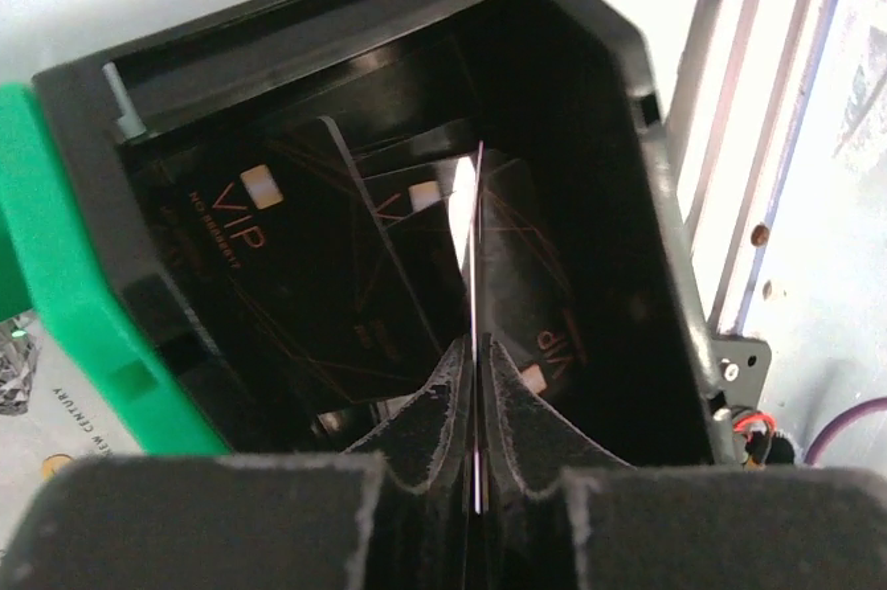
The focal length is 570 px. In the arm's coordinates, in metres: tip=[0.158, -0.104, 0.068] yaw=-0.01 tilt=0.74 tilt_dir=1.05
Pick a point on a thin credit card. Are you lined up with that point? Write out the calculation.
Thin credit card: at (474, 238)
Spot straight below the gripper: (440, 324)
Gap right in the picture ≈ 0.013 m
Gap up in the picture ≈ 0.025 m
Picture right, in the arm's axes = (cos(yaw), sin(yaw)) = (cos(-0.01), sin(-0.01)) = (1.000, -0.010)
Picture up, in the arm's axes = (-sin(yaw), cos(yaw)) = (0.010, 1.000)
Move = gap right * picture right + gap up * picture up = 0.013 * (1.000, -0.010) + 0.025 * (0.010, 1.000) = (0.013, 0.025) m
Target = tip + move = (0.158, -0.104) + (0.013, 0.025) = (0.171, -0.079) m
Distance to move = sqrt(0.013^2 + 0.025^2) = 0.028 m
Lined up (within 0.02 m)? 0.028 >= 0.02, so no
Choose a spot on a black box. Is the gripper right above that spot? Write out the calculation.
Black box: at (638, 172)
Spot straight below the gripper: (440, 324)
Gap right in the picture ≈ 0.037 m
Gap up in the picture ≈ 0.046 m
Picture right, in the arm's axes = (cos(yaw), sin(yaw)) = (cos(-0.01), sin(-0.01)) = (1.000, -0.010)
Picture up, in the arm's axes = (-sin(yaw), cos(yaw)) = (0.010, 1.000)
Move = gap right * picture right + gap up * picture up = 0.037 * (1.000, -0.010) + 0.046 * (0.010, 1.000) = (0.037, 0.046) m
Target = tip + move = (0.158, -0.104) + (0.037, 0.046) = (0.195, -0.058) m
Distance to move = sqrt(0.037^2 + 0.046^2) = 0.059 m
Lined up (within 0.02 m)? 0.059 >= 0.02, so no
